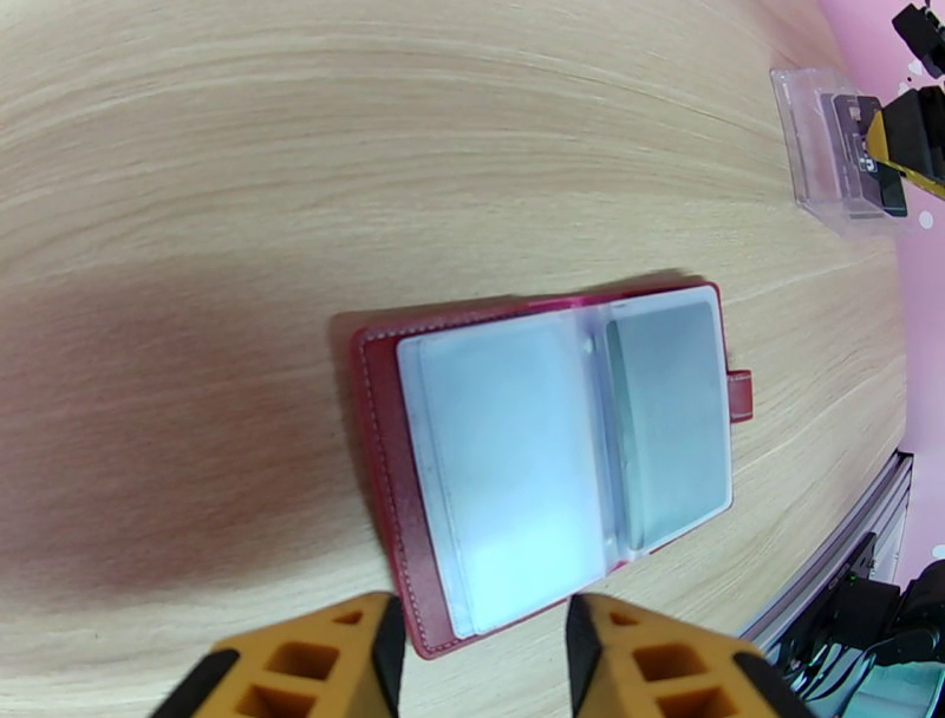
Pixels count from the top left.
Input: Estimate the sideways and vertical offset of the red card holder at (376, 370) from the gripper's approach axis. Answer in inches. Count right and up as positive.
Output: [-1.1, 1.0]
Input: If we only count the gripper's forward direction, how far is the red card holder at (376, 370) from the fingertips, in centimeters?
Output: 5.6
